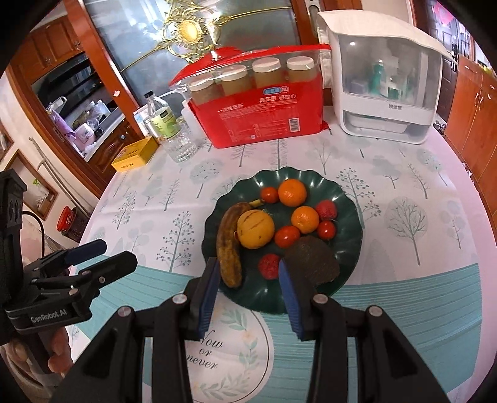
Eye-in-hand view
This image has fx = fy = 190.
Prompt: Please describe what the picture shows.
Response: The picture shows a black gripper facing a table covered with a tree-patterned cloth, on which a plate of assorted fruit and tomatoes sits in front of a red container, a white appliance-like box and bottles.

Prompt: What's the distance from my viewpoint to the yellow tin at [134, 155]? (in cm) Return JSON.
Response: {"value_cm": 51.7}

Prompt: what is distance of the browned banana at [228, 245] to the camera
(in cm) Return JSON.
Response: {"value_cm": 26.0}

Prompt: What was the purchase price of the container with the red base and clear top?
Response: The price of the container cannot be determined from the photo.

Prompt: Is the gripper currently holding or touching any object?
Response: The gripper does not appear to be holding or touching anything.

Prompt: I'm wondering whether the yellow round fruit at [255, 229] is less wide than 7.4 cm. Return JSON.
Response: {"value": true}

